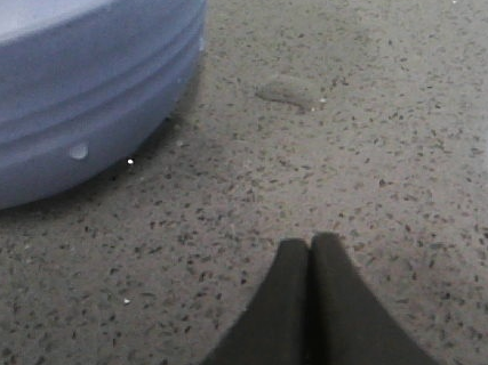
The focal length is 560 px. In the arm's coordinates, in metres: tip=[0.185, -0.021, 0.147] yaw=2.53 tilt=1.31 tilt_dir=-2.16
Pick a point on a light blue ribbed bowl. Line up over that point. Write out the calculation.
Light blue ribbed bowl: pixel (52, 35)
Going straight down, the gripper lands at: (329, 362)
Gap right in the picture ≈ -0.053 m
Gap up in the picture ≈ 0.037 m
Picture right, in the arm's axes = (cos(yaw), sin(yaw)) = (cos(2.53), sin(2.53)) = (-0.819, 0.574)
Picture up, in the arm's axes = (-sin(yaw), cos(yaw)) = (-0.574, -0.819)
Move = gap right × picture right + gap up × picture up = -0.053 × (-0.819, 0.574) + 0.037 × (-0.574, -0.819) = (0.022, -0.061) m
New position = tip + move = (0.185, -0.021) + (0.022, -0.061) = (0.207, -0.082) m
Distance to move = √(0.022² + (-0.061)²) = 0.065 m
Lined up before the move (within 0.02 m)? 0.065 ≥ 0.02, so no
